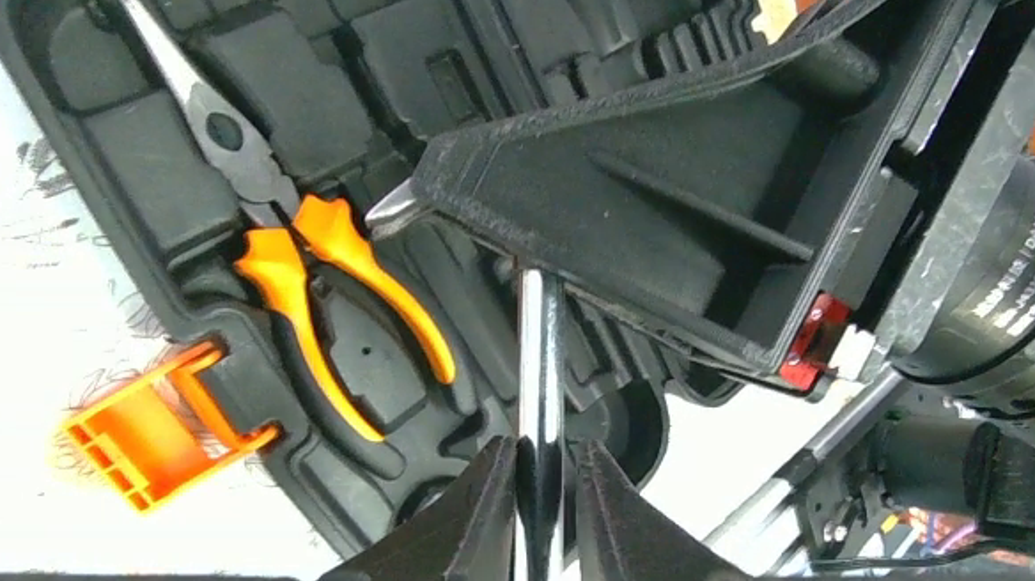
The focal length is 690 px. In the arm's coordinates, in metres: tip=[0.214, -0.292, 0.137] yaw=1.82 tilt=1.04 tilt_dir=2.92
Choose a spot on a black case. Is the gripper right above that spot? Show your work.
Black case: pixel (364, 43)
Where the gripper would land: (541, 449)
Error right in the image: about -0.002 m
Error up in the image: about 0.122 m
Image right, in the arm's axes = (cos(yaw), sin(yaw)) = (cos(1.82), sin(1.82)) = (-0.247, 0.969)
Image up, in the arm's axes = (-sin(yaw), cos(yaw)) = (-0.969, -0.247)
Move = error right * image right + error up * image up = -0.002 * (-0.247, 0.969) + 0.122 * (-0.969, -0.247) = (-0.118, -0.032) m
New position = tip + move = (0.214, -0.292) + (-0.118, -0.032) = (0.096, -0.324) m
Length of the move = sqrt((-0.118)^2 + (-0.032)^2) = 0.122 m
Lined up (within 0.02 m)? 0.122 >= 0.02, so no
